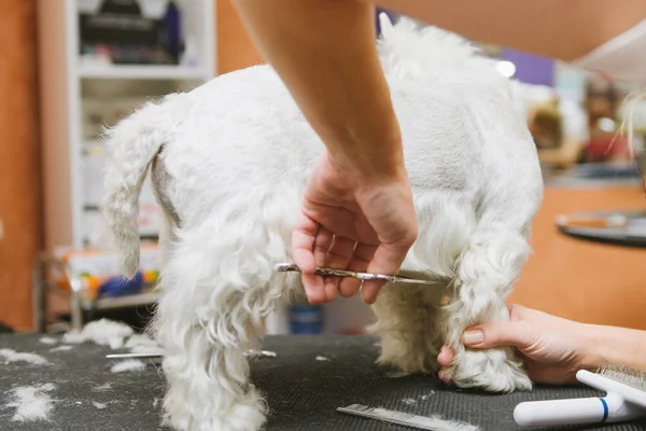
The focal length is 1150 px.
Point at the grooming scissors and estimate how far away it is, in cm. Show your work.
Location: (352, 274)
Edges: (275, 267), (436, 282)
Size in pixels = √((436 − 275)² + (282 − 267)²) = 162 px
Physical size ≈ 16.5 cm
Distance = focal length × physical size ÷ size in pixels = 1150 × 16.5 ÷ 162 = 117.1 cm
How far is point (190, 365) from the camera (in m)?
1.158
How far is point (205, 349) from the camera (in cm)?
115.9
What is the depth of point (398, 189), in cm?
107.9
